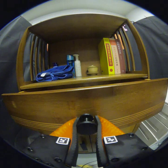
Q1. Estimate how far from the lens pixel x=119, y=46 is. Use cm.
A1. 43.1 centimetres.

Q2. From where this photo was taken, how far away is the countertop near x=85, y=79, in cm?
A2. 26.3 centimetres.

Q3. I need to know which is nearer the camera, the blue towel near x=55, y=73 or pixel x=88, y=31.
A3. The blue towel near x=55, y=73.

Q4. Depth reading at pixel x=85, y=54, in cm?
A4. 62.7 centimetres.

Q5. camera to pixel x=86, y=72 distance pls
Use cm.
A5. 64.9 centimetres.

